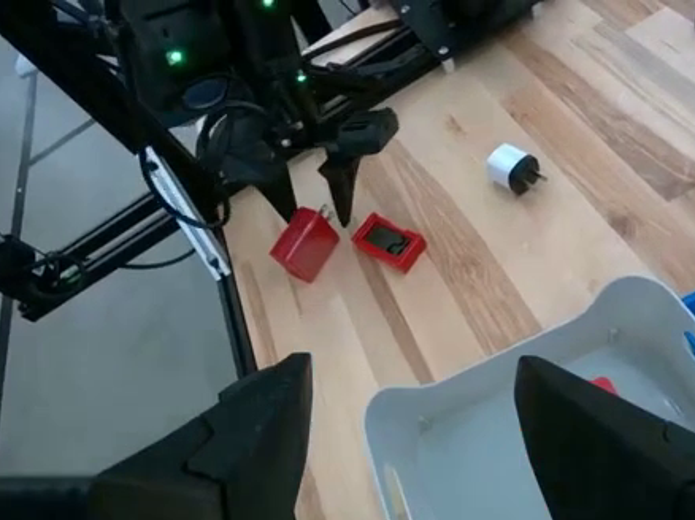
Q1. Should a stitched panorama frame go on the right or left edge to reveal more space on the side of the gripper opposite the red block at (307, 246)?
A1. right

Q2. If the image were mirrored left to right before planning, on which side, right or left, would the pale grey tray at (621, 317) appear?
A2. left

